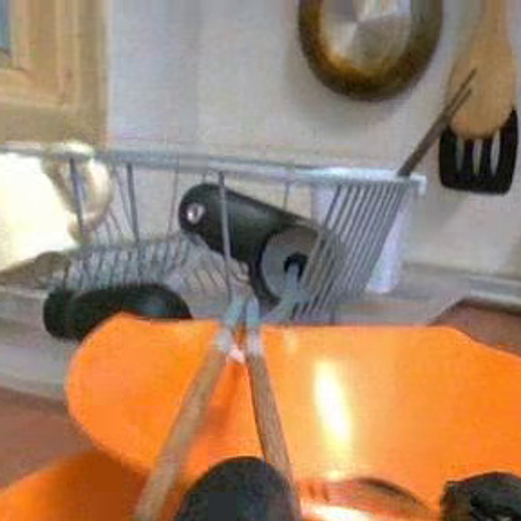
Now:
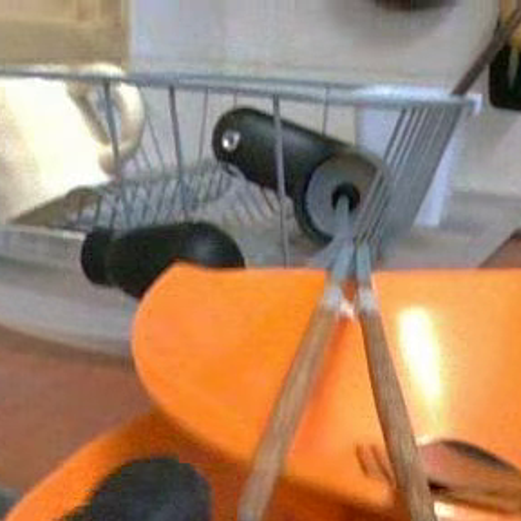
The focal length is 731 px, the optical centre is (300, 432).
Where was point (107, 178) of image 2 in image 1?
[76, 244]
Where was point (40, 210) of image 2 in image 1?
[11, 272]
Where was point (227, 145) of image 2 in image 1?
[191, 217]
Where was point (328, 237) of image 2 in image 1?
[275, 300]
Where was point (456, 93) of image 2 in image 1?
[401, 174]
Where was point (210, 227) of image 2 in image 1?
[161, 287]
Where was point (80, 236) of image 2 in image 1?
[44, 295]
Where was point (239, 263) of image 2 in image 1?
[182, 318]
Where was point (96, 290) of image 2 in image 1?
[58, 344]
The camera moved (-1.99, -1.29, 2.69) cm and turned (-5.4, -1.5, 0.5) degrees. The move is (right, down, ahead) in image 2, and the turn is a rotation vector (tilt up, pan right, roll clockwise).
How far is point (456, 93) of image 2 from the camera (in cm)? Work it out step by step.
Same point in image 1: (401, 174)
Lens distortion: small
Without the rotation = (401, 174) rotated by (5.4, 1.5, -0.5) degrees = (422, 91)
Parallax in x = 422 - 456 = -34 px
Pixels from centre = 422 - 300 = 122 px
Depth = (focal length * move right - pixels from centre * move ahead) / parallax = (731 * (-1.99) - 122 * 2.69) / (-34) = (-1454.69 - 328.18) / (-34) = -1782.87 / (-34) = 52.4 cm
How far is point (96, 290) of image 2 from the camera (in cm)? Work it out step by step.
Same point in image 1: (58, 344)
Lens distortion: small
Without the rotation = (58, 344) rotated by (5.4, 1.5, -0.5) degrees = (74, 276)
Parallax in x = 74 - 96 = -22 px
Pixels from centre = 74 - 300 = -226 px
Depth = (focal length * move right - pixels from centre * move ahead) / parallax = (731 * (-1.99) - (-226) * 2.69) / (-22) = (-1454.69 - (-607.94)) / (-22) = -846.75 / (-22) = 38.5 cm
